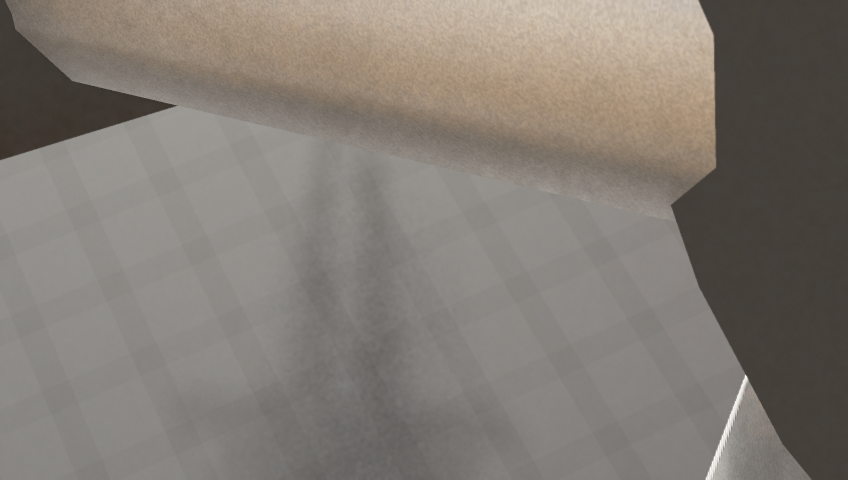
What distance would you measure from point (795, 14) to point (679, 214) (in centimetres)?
5.1

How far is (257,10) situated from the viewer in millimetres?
235

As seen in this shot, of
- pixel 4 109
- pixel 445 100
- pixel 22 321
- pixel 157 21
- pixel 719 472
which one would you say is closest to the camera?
pixel 445 100

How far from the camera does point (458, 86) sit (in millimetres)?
209

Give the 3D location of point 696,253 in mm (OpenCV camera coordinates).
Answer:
(34, 2, 197)

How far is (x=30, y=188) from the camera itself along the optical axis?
0.629 m

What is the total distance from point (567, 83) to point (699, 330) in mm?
419

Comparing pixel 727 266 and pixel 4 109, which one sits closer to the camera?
pixel 727 266

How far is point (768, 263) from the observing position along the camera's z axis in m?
0.177

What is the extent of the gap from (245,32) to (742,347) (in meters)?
0.093

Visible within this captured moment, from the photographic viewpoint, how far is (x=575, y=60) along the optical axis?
0.190 meters

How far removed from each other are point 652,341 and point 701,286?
0.402m

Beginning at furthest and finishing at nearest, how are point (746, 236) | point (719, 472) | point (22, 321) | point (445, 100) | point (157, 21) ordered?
point (22, 321) → point (719, 472) → point (157, 21) → point (445, 100) → point (746, 236)

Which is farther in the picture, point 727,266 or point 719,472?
point 719,472

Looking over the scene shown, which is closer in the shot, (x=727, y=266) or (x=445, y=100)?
(x=727, y=266)

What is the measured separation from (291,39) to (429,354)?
369mm

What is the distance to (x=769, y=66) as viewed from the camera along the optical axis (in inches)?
6.30

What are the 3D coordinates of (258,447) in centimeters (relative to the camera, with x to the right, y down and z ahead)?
(-6.0, 7.5, 57.5)

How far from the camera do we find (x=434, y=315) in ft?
1.974

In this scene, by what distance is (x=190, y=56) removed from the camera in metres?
0.257

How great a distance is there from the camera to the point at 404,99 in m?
0.220

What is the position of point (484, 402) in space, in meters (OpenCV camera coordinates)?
(0.022, 0.060, 0.584)

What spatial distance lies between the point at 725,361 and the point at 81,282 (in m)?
0.247
